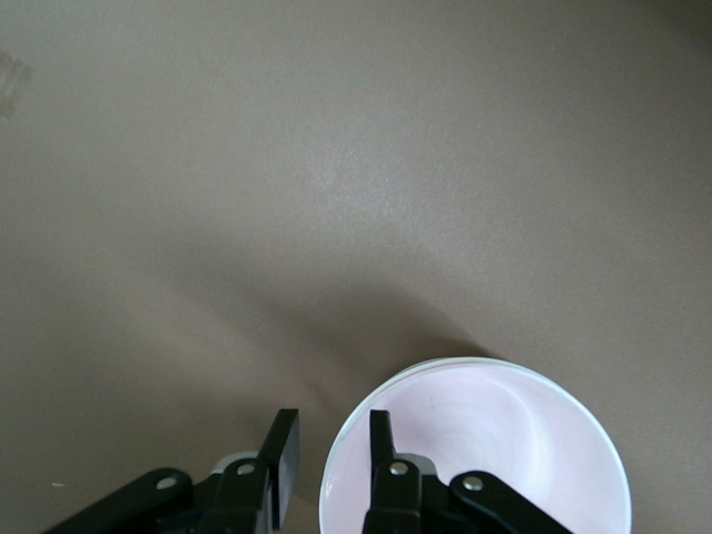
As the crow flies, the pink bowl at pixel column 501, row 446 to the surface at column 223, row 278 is 0.157 meters.
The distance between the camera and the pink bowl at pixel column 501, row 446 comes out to 0.205 meters.
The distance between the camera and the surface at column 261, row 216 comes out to 0.210 meters.
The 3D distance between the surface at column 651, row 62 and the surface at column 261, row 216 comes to 0.193 meters.
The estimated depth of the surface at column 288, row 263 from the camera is 0.211 meters.
